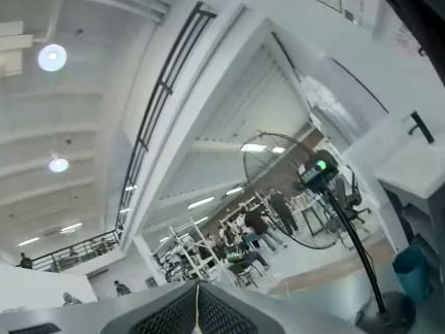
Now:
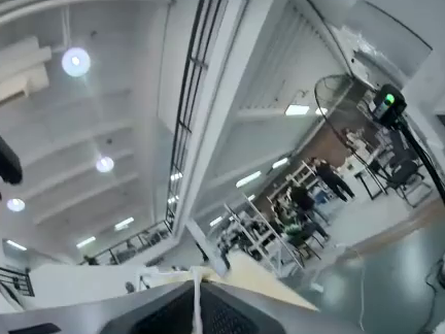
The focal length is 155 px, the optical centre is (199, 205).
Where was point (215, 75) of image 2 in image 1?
[177, 103]
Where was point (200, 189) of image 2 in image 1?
[149, 207]
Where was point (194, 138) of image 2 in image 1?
[149, 157]
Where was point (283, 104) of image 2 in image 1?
[241, 141]
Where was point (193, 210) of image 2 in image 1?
[141, 226]
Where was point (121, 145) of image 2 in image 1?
[81, 147]
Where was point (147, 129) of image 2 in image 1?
[110, 136]
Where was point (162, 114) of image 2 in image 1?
[126, 126]
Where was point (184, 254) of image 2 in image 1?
[128, 269]
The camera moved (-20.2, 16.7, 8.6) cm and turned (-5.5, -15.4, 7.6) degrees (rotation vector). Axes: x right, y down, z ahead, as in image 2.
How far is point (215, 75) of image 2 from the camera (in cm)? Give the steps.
Match in image 1: (177, 103)
Lens distortion: too large to triangulate
Estimated depth ≈ 161.4 cm
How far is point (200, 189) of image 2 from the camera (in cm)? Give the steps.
Match in image 1: (149, 207)
Lens distortion: small
Without the rotation = (149, 207) rotated by (5.5, 15.4, -7.6) degrees = (192, 196)
Disparity in x = 192 - 200 = -8 px, too small to triangulate
Estimated depth ≈ 347.4 cm
